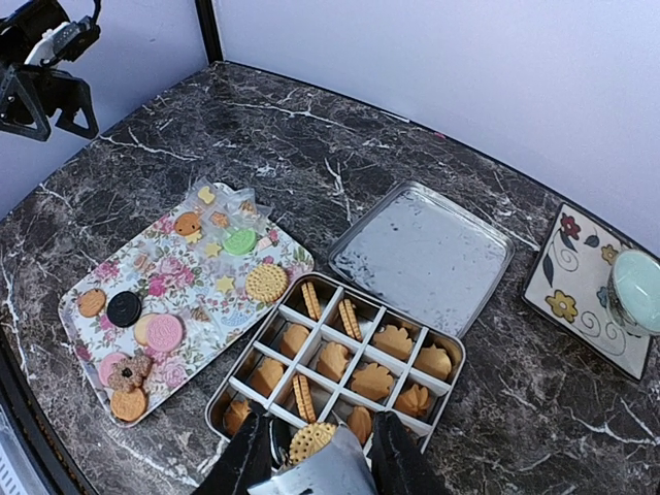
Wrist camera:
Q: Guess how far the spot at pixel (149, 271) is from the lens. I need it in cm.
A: In camera coordinates, the spot at pixel (149, 271) has a depth of 41.8 cm.
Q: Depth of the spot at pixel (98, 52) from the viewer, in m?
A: The estimated depth of the spot at pixel (98, 52) from the camera is 0.555 m.
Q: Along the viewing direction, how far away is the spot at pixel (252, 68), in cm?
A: In this image, the depth of the spot at pixel (252, 68) is roughly 77.3 cm.
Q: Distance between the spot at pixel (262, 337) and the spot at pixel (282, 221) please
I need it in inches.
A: The spot at pixel (262, 337) and the spot at pixel (282, 221) sit about 7.3 in from each other.
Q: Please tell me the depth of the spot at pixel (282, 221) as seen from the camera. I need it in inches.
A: Looking through the camera, the spot at pixel (282, 221) is about 18.3 in away.
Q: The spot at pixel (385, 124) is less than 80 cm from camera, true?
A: Yes
